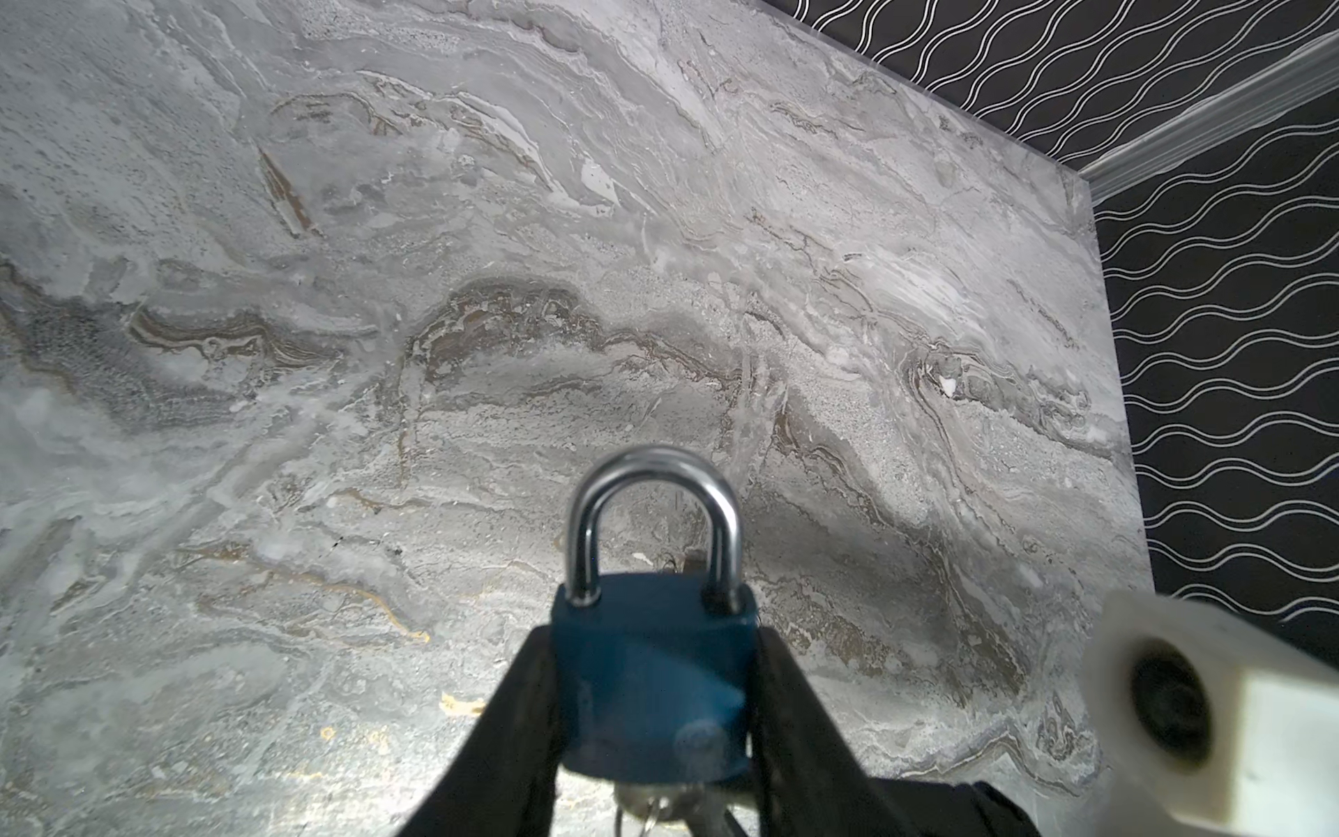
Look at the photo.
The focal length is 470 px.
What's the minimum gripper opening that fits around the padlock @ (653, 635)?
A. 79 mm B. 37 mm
B. 37 mm
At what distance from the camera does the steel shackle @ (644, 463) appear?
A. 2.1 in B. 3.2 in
B. 3.2 in
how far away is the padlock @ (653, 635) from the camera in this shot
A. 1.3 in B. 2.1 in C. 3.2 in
C. 3.2 in
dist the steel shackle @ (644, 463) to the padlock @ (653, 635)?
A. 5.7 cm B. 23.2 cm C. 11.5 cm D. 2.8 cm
D. 2.8 cm
